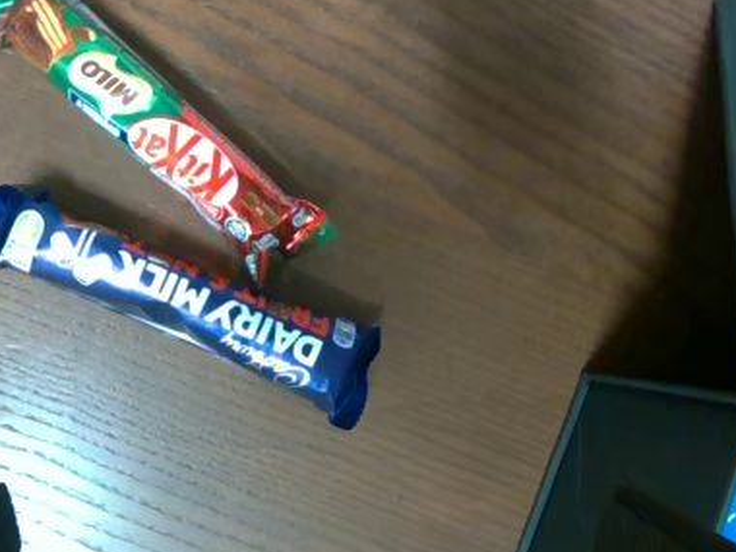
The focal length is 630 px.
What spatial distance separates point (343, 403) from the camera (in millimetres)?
217

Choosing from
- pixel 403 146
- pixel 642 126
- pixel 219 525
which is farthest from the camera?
pixel 642 126

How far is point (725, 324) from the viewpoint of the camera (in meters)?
0.27

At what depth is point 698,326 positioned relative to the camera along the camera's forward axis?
26.8 centimetres

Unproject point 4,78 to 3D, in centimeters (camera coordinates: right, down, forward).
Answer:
(-13.0, -7.1, 21.3)

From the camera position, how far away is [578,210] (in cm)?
25.9

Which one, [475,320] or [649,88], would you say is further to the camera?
[649,88]

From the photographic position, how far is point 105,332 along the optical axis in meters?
0.22

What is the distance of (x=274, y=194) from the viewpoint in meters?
0.21

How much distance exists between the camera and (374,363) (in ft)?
0.78

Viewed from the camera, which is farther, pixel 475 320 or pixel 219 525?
pixel 475 320

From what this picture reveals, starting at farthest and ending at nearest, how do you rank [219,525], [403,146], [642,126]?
[642,126] > [403,146] > [219,525]

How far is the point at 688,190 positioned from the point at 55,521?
0.904 feet

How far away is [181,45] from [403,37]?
0.08 meters

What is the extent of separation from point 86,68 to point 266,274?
3.51 inches

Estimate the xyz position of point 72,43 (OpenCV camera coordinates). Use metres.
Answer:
(-0.096, -0.075, 0.196)

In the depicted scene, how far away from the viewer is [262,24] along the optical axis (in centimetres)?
23.5

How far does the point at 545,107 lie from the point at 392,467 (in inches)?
6.00

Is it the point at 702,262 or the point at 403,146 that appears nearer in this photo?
the point at 403,146

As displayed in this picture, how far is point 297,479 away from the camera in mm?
230

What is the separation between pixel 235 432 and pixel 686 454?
14.5 centimetres

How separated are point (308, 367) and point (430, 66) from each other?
0.411 ft

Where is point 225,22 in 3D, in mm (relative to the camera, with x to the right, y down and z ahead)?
(-53, -94, 232)
